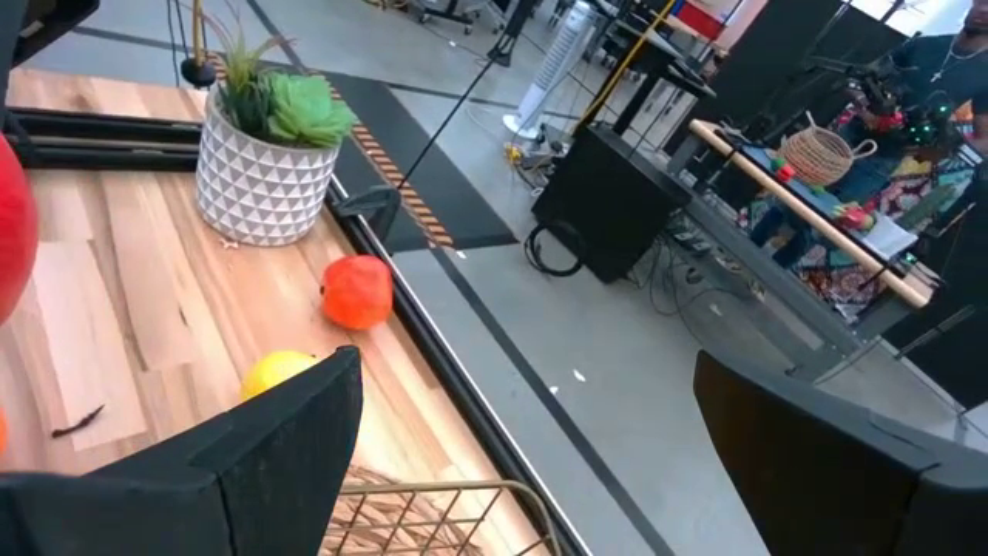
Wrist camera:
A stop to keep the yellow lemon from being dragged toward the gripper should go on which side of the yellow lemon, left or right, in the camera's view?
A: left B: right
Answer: B
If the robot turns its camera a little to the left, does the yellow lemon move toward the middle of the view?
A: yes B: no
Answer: A
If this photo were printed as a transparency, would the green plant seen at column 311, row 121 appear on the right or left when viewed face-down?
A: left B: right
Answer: B
